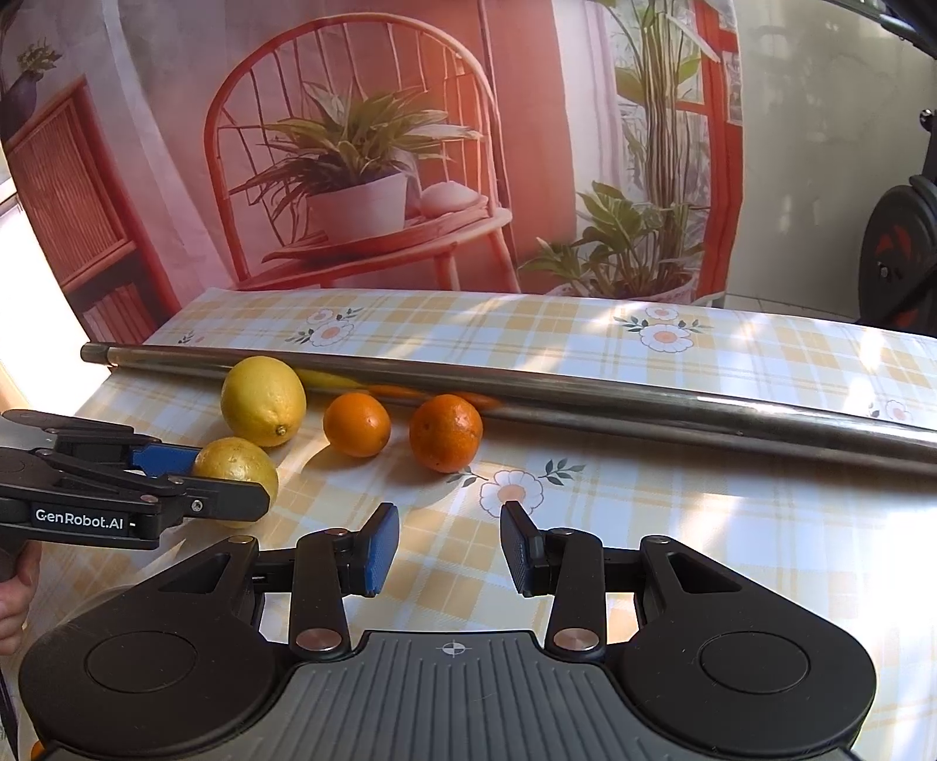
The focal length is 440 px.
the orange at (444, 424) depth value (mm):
212
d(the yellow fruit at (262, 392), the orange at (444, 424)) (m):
0.111
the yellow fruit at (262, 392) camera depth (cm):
23.9
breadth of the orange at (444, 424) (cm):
3.7
